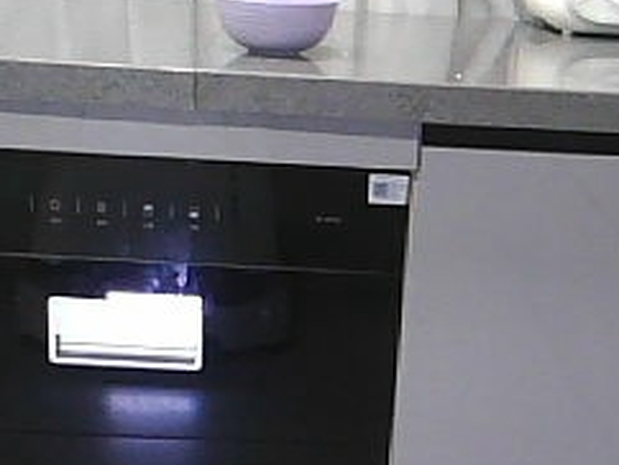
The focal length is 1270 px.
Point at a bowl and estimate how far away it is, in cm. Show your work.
Pixel: (272, 21)
Edge pixels: (221, 20), (331, 20)
Size in the image = 331 − 221 = 110 px
Real size ≈ 11.3 cm
Distance = focal length × real size ÷ size in the image = 1270 × 11.3 ÷ 110 = 130.5 cm
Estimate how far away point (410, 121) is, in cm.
125.1
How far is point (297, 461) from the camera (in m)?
1.416
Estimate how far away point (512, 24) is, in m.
1.747
